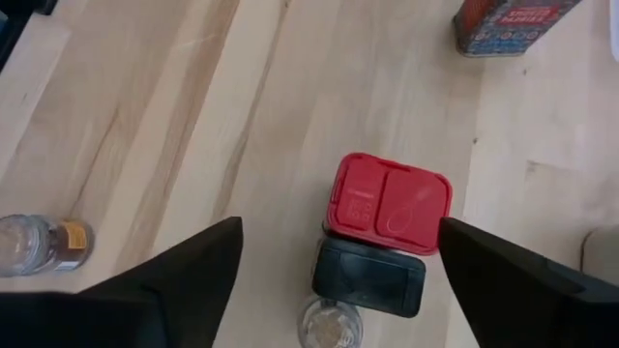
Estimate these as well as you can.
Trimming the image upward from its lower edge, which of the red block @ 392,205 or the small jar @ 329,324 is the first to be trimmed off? The small jar
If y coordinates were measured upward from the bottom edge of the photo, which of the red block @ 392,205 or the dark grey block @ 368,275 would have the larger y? The red block
